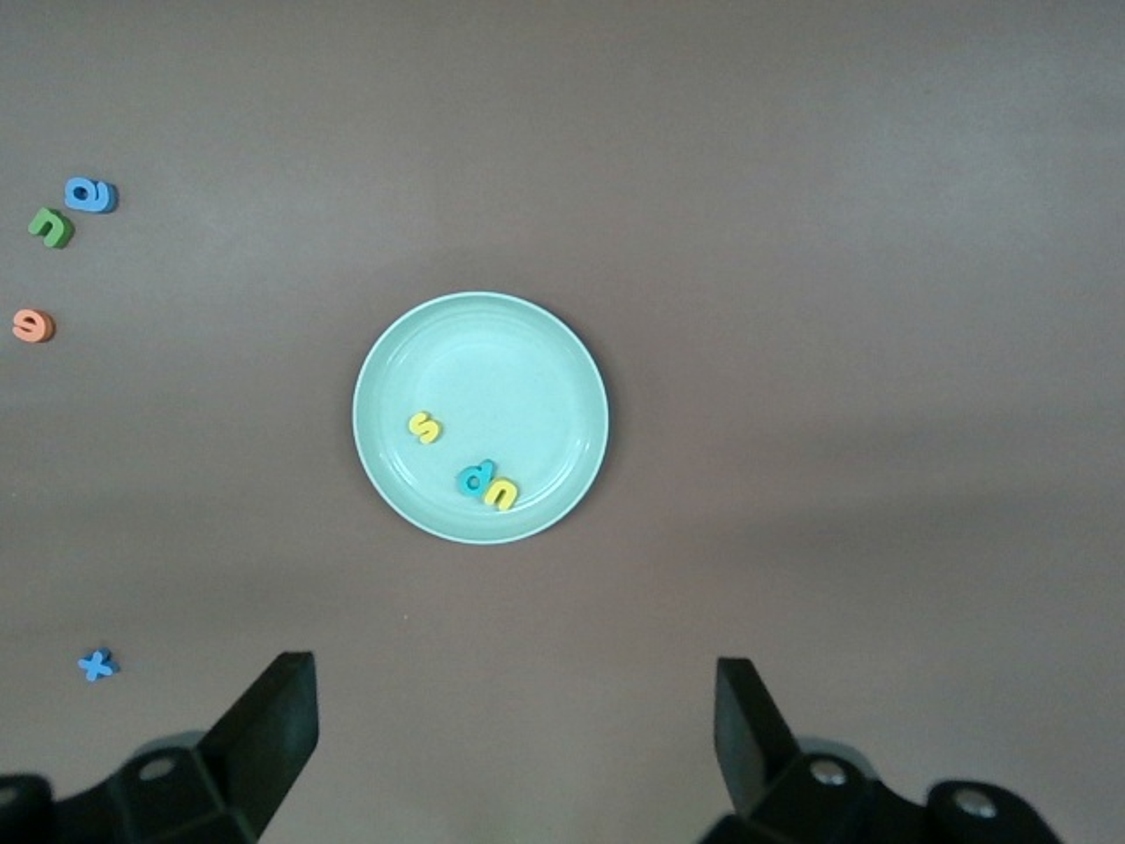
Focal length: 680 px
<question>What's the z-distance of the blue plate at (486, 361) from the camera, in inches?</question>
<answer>21.2 in.</answer>
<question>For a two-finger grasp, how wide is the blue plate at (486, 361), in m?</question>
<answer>0.197 m.</answer>
